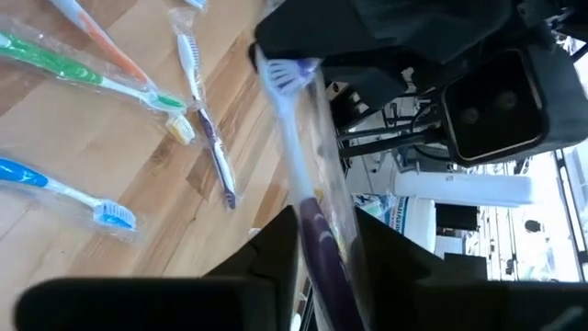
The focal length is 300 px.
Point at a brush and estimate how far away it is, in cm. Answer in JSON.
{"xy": [188, 51], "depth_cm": 27.4}
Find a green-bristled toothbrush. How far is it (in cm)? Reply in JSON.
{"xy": [19, 50], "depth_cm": 16.7}
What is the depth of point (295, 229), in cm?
8.6
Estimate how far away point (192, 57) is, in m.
0.28
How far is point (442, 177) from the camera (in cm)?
452.9
